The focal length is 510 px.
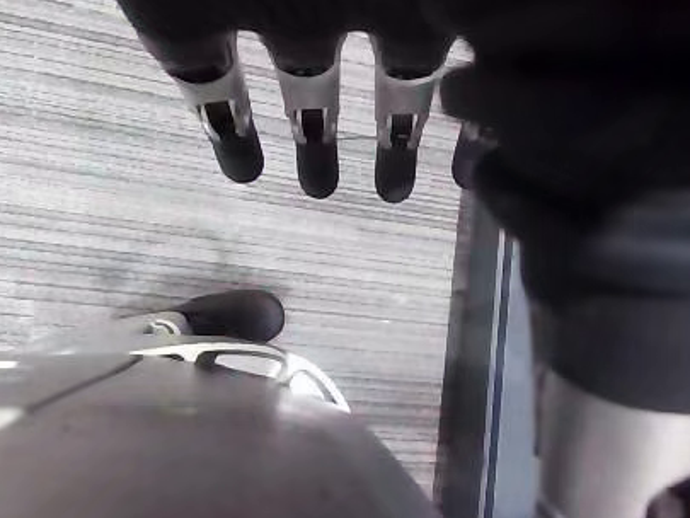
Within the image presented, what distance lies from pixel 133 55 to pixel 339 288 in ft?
1.122

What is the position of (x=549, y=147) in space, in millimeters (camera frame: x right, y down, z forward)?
(24, -13, 61)

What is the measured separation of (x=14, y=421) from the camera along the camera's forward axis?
0.431 ft

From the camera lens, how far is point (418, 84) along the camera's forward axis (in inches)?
5.38

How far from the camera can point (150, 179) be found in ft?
1.977

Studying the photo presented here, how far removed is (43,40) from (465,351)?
22.54 inches

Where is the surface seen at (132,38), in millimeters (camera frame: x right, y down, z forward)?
(-232, -240, 616)

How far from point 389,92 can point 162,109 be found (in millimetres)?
528

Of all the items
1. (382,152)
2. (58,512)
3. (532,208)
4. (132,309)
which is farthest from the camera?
(132,309)

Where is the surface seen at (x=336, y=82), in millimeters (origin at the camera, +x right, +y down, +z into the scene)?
(-2, -49, 153)

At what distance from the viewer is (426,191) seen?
65.5 centimetres

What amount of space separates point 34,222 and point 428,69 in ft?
1.877

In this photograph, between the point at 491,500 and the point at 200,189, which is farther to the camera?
the point at 200,189

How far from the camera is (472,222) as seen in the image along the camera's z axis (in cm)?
65.2

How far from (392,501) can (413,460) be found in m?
0.530

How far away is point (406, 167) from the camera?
182 mm

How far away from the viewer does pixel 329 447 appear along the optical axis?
13.3 cm

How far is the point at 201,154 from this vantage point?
61.4 centimetres

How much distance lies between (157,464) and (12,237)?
0.560m

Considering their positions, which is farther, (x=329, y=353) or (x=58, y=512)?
(x=329, y=353)

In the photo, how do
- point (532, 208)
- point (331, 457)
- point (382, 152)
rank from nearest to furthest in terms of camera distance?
point (532, 208), point (331, 457), point (382, 152)

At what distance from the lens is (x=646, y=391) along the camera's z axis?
6.7 centimetres

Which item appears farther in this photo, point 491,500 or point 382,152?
point 491,500
